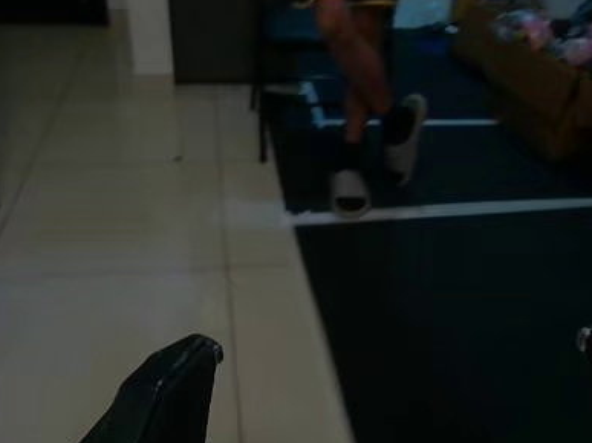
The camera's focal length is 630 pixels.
- the spot at pixel x=234, y=402 z distance from camera: 108.1 cm.
- depth to the spot at pixel x=354, y=37: 144.0 cm.
- d(the spot at pixel x=245, y=400, the spot at pixel x=320, y=0): 88.6 cm.
- camera depth of the spot at pixel x=320, y=0: 141.7 cm.
- distance camera to the spot at pixel x=228, y=291: 132.1 cm.
- the spot at pixel x=245, y=400 or the spot at pixel x=191, y=358 farther away: The spot at pixel x=245, y=400.
- the spot at pixel x=149, y=433 distance to camera: 8.0 cm.
